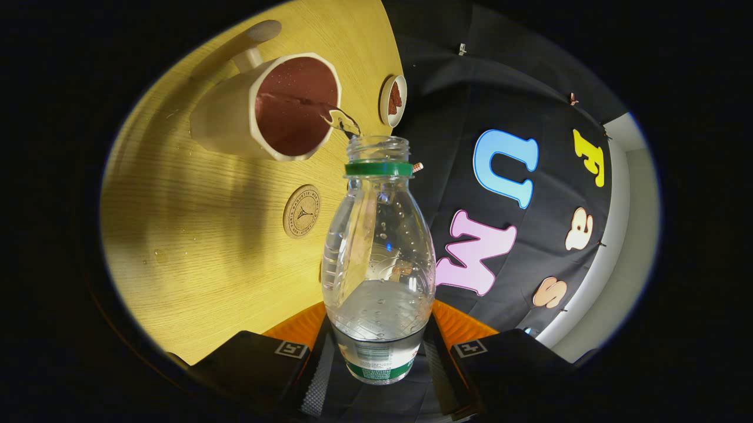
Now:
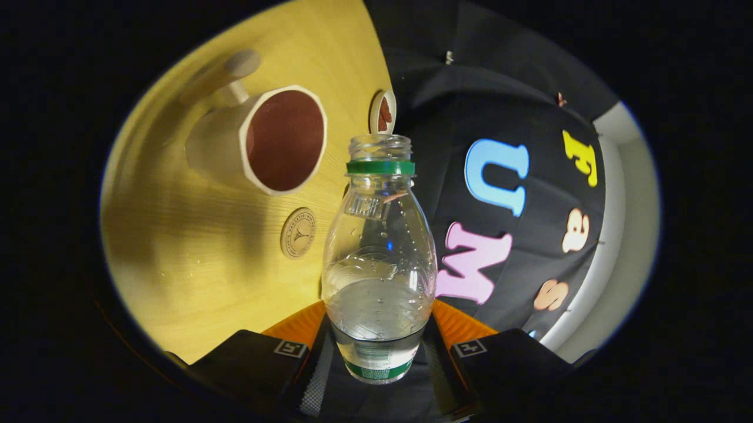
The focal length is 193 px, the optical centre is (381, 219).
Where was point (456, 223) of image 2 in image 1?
[462, 211]
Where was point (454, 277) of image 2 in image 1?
[456, 266]
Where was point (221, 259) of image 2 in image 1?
[219, 236]
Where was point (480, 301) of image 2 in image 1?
[480, 292]
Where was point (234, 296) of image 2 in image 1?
[231, 277]
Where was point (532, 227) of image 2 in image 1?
[537, 221]
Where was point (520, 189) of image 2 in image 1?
[527, 182]
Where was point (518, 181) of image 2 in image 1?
[526, 174]
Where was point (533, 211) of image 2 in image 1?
[539, 205]
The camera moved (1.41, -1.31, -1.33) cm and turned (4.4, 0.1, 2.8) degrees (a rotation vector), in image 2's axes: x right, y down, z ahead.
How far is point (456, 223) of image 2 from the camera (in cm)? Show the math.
In image 1: (462, 211)
Lens distortion: small
With the camera's turn undone = (462, 211) rotated by (-4.4, -0.1, -2.8) degrees = (461, 222)
Parallax in x = 461 - 456 = 5 px, too small to triangulate
Estimated depth ≈ 66.4 cm
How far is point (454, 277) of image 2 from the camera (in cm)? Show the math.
In image 1: (456, 266)
Lens distortion: too large to triangulate
Estimated depth ≈ 66.2 cm
